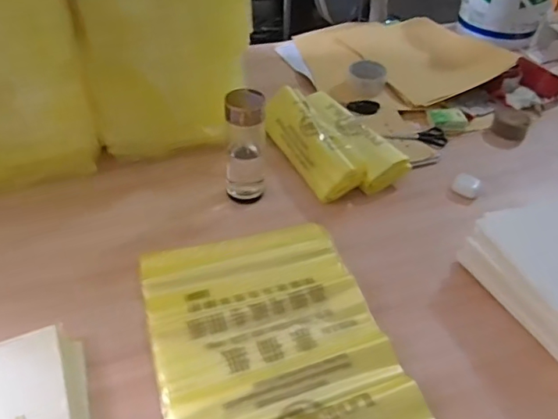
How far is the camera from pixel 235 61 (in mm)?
896

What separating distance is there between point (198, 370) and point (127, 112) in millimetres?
492

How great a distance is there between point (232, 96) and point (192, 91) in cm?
16.4

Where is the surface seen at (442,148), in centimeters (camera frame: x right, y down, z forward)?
(33.3, -12.3, 103.9)

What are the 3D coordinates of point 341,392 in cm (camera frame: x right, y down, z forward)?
(7.5, 22.0, 61.4)

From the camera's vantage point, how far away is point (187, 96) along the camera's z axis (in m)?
0.92

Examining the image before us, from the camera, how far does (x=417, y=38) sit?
127.6 cm

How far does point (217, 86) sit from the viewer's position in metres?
0.92

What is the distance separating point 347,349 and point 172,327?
232 millimetres

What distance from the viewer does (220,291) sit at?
0.73 m

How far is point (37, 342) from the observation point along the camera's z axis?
0.63 m

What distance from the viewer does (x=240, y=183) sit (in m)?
0.89

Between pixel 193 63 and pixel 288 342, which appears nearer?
pixel 288 342

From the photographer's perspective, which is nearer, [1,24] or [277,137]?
[1,24]

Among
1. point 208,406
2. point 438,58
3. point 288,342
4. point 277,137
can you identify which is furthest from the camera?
point 438,58

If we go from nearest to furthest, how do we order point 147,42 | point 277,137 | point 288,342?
point 288,342 → point 147,42 → point 277,137

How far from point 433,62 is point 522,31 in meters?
0.27

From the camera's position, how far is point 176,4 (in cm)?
83.3

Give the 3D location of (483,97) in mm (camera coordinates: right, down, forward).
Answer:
(465, -255, 1157)

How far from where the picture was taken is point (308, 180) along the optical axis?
0.91m

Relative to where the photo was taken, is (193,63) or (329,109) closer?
(193,63)

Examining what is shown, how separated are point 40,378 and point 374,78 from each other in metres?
0.90

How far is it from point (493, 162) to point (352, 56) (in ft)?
1.48
